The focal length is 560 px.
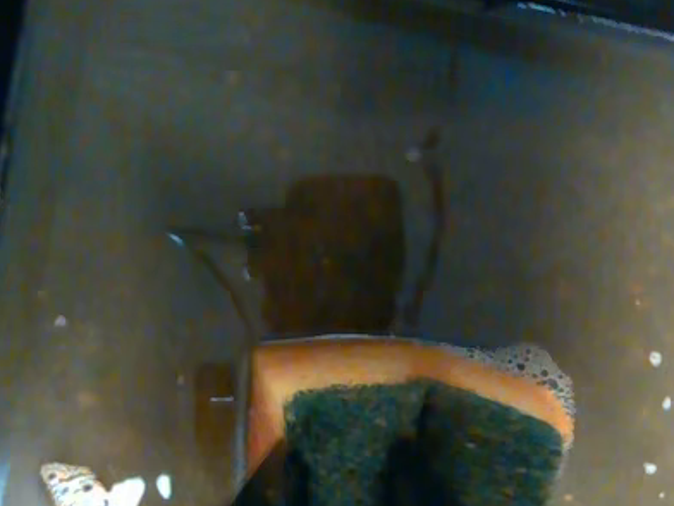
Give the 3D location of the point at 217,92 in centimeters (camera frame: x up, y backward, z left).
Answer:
(3.0, -10.7, 2.3)

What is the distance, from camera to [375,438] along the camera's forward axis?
0.267ft

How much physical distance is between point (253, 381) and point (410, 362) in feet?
0.101

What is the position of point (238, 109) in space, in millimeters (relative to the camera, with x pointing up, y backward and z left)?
(27, -107, 19)

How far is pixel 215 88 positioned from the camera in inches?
4.21

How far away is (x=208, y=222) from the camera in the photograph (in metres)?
0.107

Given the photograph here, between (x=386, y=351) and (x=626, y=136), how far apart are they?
6.5 centimetres

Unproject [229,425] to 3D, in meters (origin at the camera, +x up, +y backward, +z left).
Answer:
(-0.034, -0.108, 0.021)

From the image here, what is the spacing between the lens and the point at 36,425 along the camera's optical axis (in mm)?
107

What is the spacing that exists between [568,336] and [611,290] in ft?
0.042

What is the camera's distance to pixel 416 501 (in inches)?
2.60

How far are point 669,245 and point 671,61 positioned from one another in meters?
0.037

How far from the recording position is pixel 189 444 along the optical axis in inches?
4.26

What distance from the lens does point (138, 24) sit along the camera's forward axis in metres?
0.106

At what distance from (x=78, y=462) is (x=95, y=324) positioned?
2.7cm

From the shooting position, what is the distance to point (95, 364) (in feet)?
0.351

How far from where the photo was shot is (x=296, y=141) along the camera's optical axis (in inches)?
4.25

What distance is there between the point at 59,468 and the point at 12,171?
58 millimetres
